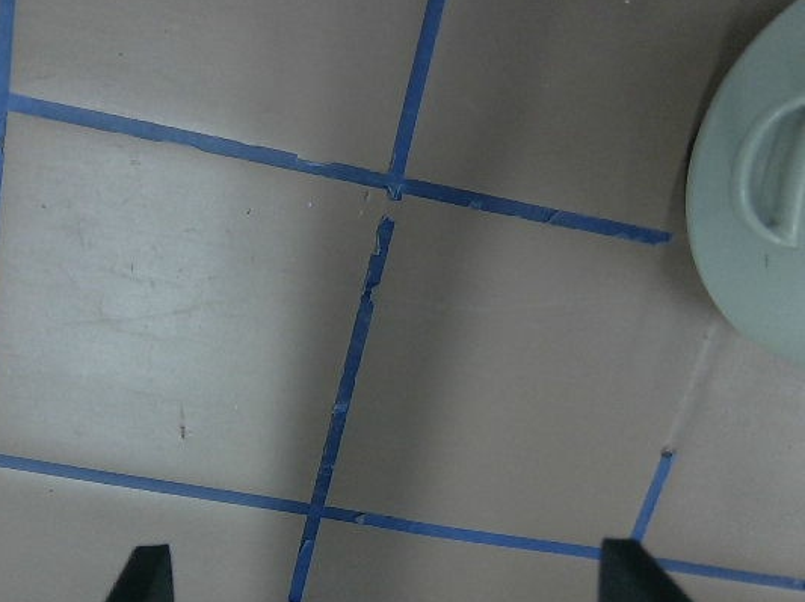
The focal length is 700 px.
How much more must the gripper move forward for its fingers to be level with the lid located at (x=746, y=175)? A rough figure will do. Approximately 0.20 m
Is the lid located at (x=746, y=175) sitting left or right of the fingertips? Right
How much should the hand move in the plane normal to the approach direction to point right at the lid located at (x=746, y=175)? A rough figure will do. 0.19 m to the right; 0.10 m up
